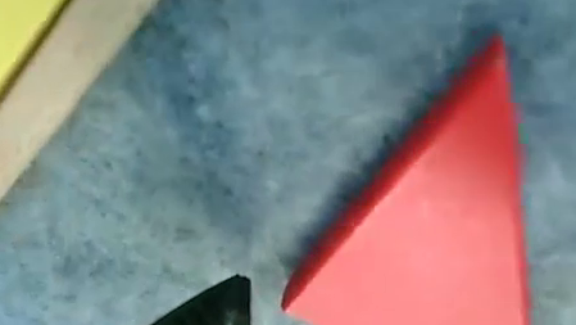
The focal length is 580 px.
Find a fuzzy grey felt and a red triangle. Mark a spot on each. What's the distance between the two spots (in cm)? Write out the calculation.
Fuzzy grey felt: pixel (332, 4), depth ≈ 9.3 cm
Red triangle: pixel (416, 280), depth ≈ 11.3 cm
Gap in the image plane ≈ 5.1 cm
Depth gap = 11.3 - 9.3 = 2.0 cm
Straight-line distance = √(gap in the image plane² + depth gap²) = √(5.1² + 2.0²) = 5.5 cm
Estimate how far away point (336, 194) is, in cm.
11.4
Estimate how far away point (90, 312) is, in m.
0.147
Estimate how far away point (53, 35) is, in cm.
9.3
